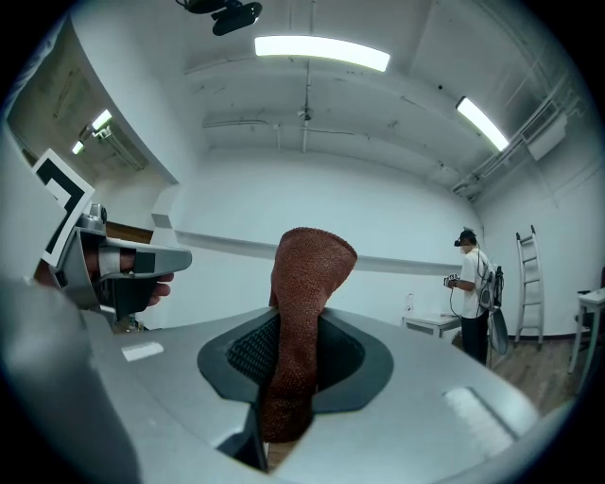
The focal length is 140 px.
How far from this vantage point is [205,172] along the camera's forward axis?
1.870m

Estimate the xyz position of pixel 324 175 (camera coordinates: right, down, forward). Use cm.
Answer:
(31.1, -88.3, 189.4)

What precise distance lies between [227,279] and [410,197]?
279.7 centimetres

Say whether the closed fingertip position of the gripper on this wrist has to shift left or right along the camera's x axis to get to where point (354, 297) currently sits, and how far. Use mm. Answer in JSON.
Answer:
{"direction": "right", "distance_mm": 595}

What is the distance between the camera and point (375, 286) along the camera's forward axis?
155.3 centimetres

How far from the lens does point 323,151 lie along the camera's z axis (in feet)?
6.666

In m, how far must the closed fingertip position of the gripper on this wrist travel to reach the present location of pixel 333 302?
1.573

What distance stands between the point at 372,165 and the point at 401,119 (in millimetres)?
830

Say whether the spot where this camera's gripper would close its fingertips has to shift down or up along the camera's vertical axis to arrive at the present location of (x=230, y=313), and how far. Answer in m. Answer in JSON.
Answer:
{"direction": "down", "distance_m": 0.779}

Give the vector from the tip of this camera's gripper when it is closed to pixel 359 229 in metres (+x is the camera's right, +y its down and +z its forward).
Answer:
(0.693, -0.163, 1.539)

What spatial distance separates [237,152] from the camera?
2.015 metres

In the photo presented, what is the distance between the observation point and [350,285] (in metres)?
1.556

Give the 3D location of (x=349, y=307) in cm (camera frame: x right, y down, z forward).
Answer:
(52.6, 78.0, 147.5)

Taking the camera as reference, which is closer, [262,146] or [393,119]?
[393,119]

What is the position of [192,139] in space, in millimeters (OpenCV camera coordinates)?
(-1634, -1471, 1554)

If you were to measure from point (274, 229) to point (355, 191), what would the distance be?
1.194m

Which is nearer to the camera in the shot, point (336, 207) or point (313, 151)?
point (336, 207)

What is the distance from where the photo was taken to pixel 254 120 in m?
1.657

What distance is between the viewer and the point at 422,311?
1442 millimetres

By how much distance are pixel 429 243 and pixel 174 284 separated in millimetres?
3484

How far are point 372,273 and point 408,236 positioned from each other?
0.718 metres

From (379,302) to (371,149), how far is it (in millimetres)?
2143

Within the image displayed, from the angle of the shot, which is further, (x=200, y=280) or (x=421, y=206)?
(x=421, y=206)

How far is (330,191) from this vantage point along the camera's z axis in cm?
180.7

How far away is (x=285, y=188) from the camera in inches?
70.51
